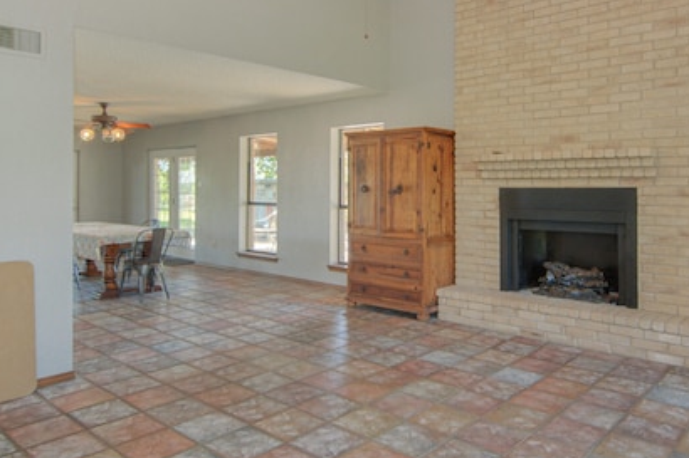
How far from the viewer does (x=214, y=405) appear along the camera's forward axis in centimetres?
336

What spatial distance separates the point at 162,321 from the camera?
542 cm

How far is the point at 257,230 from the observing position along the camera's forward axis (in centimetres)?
846

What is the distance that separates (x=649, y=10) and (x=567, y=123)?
3.53ft

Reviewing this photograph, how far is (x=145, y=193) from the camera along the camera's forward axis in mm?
10345

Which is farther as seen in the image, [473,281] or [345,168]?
[345,168]

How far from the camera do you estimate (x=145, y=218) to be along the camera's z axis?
10.3 m

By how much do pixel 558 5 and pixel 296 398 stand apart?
3.90m

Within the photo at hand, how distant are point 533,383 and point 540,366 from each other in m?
0.37

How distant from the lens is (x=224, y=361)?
4.16m

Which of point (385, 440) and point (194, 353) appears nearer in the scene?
point (385, 440)

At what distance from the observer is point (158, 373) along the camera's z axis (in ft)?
13.0

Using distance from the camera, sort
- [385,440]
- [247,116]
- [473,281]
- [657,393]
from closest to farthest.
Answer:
[385,440] < [657,393] < [473,281] < [247,116]

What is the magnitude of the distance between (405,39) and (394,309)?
9.60 ft

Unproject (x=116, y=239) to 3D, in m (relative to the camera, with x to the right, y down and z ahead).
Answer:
(-2.55, 0.10, 6.39)

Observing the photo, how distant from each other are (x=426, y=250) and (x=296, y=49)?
7.41 feet

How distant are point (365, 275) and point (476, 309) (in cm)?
126

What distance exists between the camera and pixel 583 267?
502cm

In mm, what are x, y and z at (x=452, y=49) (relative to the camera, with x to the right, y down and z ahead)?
(1123, -1860, 5535)

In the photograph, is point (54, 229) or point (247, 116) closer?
point (54, 229)

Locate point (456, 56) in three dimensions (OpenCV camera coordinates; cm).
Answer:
(114, -177, 547)

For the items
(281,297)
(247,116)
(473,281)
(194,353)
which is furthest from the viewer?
(247,116)

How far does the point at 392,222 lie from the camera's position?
548cm
